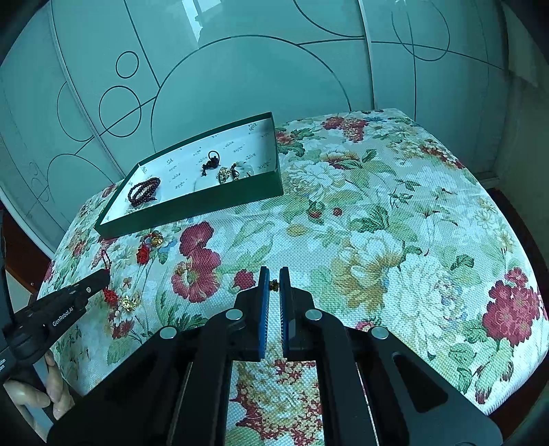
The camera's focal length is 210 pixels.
Between the point at (124,225) and the point at (417,189), what's closest to the camera? Answer: point at (417,189)
What depth does the camera see the point at (156,191) at? Measure in mm. Digits only. Answer: 336
Which object, the point at (399,363) or the point at (171,133), has more distance to the camera? Answer: point at (171,133)
100 mm: is the point at (229,328) farther than that from the camera? (yes/no) Answer: no
Work out how far the point at (156,248) is from the camera's viewpoint. Measure in mm. Digits only. Answer: 240
Straight-line distance, the point at (156,191) to the point at (156,248)? Measure in mm. Digits only. Answer: 143
Measure the point at (399,363) to the point at (171,133), straight line. Measure in mm. Digits only. Answer: 561
Give an estimate of the distance between the point at (417,189) and the point at (124,225). Measure in mm. Digits only. Answer: 400
